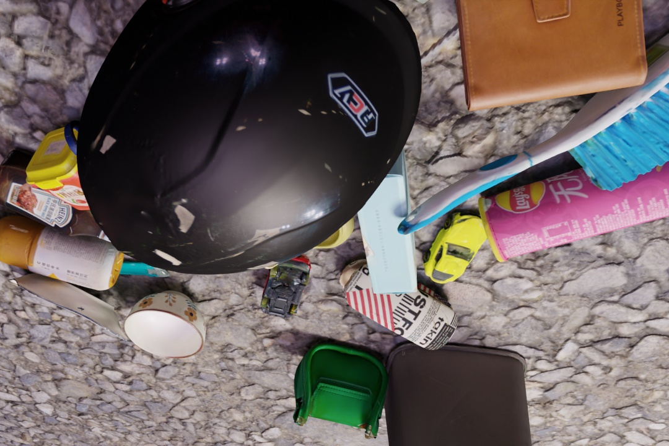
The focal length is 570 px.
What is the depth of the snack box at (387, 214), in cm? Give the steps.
Opposite edges: (400, 153), (415, 292)
Physical size ~ 14.8 cm
Size in pixels = sqrt((415 - 400)**2 + (292 - 153)**2) = 140 px
Distance = focal length * physical size / size in pixels = 570 * 14.8 / 140 = 60.3 cm
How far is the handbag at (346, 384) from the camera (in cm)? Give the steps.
Opposite edges: (294, 380), (385, 397)
Physical size ~ 13.5 cm
Size in pixels = sqrt((385 - 294)**2 + (397 - 380)**2) = 93 px
Distance = focal length * physical size / size in pixels = 570 * 13.5 / 93 = 82.7 cm
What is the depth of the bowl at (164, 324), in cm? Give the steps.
Opposite edges: (123, 326), (206, 326)
Physical size ~ 11.7 cm
Size in pixels = 206 - 123 = 83 px
Distance = focal length * physical size / size in pixels = 570 * 11.7 / 83 = 80.3 cm
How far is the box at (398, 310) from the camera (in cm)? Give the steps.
Opposite edges: (340, 274), (454, 331)
Physical size ~ 16.2 cm
Size in pixels = sqrt((454 - 340)**2 + (331 - 274)**2) = 127 px
Distance = focal length * physical size / size in pixels = 570 * 16.2 / 127 = 72.7 cm
